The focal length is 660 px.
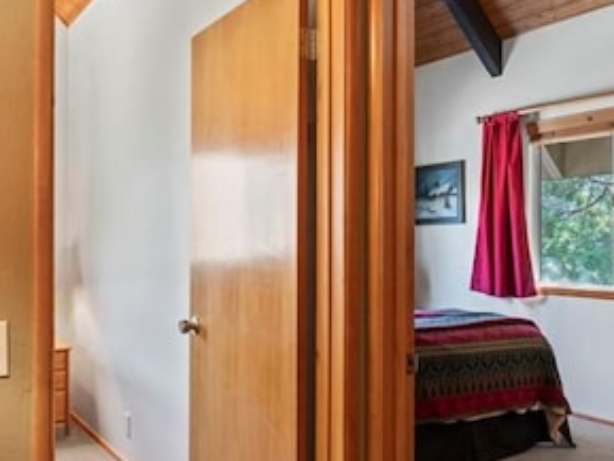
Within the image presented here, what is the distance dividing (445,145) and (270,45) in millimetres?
4106

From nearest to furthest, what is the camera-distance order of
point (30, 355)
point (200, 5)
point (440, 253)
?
point (30, 355) < point (200, 5) < point (440, 253)

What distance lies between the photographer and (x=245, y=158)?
7.24ft

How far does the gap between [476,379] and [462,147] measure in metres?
2.59

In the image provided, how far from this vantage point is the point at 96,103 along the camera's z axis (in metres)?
4.00

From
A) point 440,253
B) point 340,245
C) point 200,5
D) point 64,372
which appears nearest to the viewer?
point 340,245

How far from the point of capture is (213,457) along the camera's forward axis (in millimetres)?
2395

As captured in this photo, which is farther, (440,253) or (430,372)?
(440,253)

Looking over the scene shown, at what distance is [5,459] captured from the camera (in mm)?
1323

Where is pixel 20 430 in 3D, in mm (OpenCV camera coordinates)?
(-616, 428, 1341)

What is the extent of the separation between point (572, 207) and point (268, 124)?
376cm

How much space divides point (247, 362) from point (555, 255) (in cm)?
373

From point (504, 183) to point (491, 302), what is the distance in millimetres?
973

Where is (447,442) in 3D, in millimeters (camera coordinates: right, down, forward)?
(725, 1135, 3642)

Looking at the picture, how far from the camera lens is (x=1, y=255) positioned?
1327 mm

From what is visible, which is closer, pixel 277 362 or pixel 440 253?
pixel 277 362

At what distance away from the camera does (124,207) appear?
3.57 meters

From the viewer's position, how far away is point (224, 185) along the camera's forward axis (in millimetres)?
2350

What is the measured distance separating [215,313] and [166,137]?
1.02 m

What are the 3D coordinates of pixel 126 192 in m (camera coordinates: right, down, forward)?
(-1.00, -0.21, 3.52)

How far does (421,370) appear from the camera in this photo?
140 inches

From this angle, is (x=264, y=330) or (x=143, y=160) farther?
(x=143, y=160)

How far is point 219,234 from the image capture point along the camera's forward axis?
2369 millimetres
